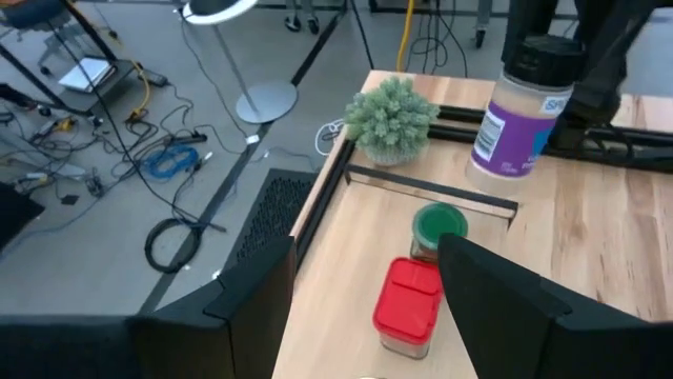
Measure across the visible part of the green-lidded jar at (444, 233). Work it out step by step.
Actual span ≈ 4.2 cm
Edge pixels: (412, 232), (465, 234)
Span in pixels = √((465 − 412)² + (234 − 232)²) = 53 px
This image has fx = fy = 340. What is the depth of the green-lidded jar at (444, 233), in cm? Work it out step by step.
Distance = focal length × actual span / span in pixels = 340 × 4.2 / 53 = 26.9 cm
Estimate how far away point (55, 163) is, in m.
2.046
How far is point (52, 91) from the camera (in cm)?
241.0
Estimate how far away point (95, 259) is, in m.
1.675
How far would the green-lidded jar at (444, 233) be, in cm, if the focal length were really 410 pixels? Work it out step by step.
Distance = focal length × actual span / span in pixels = 410 × 4.2 / 53 = 32.5 cm
